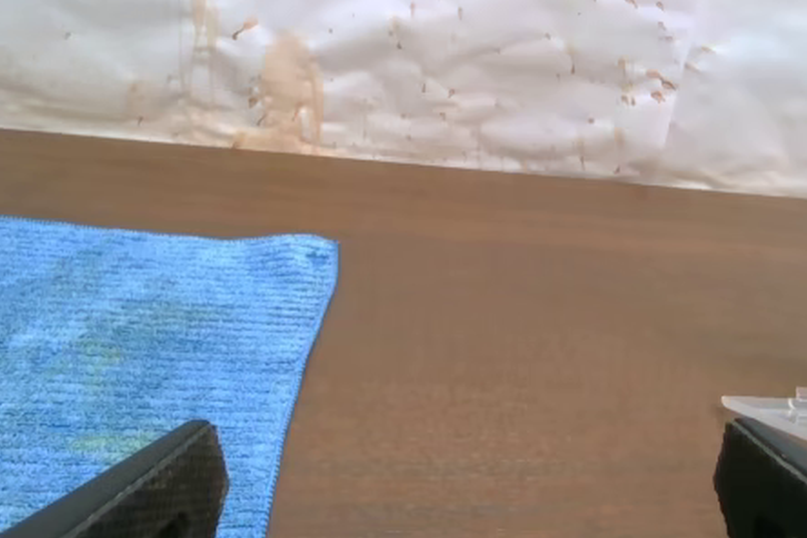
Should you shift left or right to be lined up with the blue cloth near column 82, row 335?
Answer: left
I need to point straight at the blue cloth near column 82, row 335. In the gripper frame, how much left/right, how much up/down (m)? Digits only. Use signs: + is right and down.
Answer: (-0.229, 0.127)
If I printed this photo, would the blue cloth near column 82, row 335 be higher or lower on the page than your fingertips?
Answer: higher
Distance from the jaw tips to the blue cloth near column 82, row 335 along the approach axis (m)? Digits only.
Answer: 0.193
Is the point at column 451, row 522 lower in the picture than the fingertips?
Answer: yes
